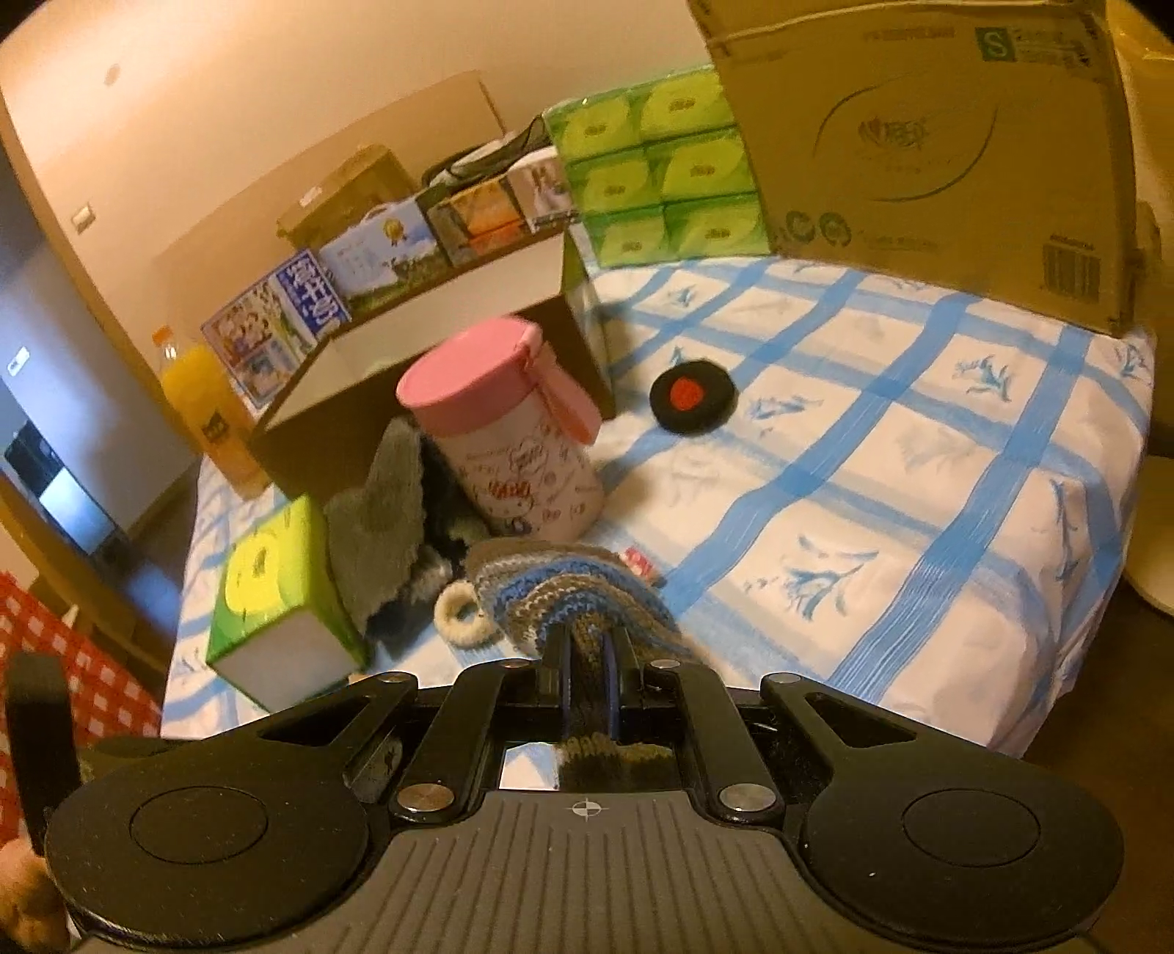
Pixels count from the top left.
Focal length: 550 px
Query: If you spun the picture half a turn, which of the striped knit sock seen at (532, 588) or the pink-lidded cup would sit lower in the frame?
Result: the pink-lidded cup
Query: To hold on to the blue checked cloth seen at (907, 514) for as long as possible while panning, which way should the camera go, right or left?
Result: right
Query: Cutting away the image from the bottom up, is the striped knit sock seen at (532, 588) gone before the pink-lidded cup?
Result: yes
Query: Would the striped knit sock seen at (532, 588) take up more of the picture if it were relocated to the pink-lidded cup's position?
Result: no
